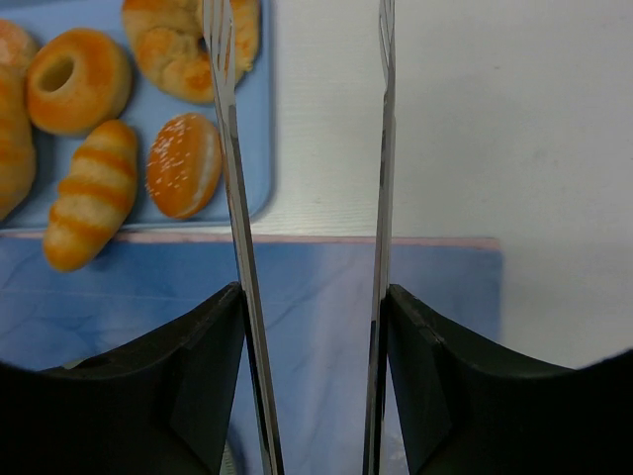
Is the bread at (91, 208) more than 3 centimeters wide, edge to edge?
Yes.

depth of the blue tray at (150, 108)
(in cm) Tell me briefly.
The blue tray at (150, 108) is at a depth of 33.6 centimeters.

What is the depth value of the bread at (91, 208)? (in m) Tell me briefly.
In this image, the depth of the bread at (91, 208) is roughly 0.299 meters.

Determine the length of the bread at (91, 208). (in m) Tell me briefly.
The length of the bread at (91, 208) is about 0.128 meters.

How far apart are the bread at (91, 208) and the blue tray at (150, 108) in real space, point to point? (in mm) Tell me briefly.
The distance of the bread at (91, 208) from the blue tray at (150, 108) is about 102 millimeters.

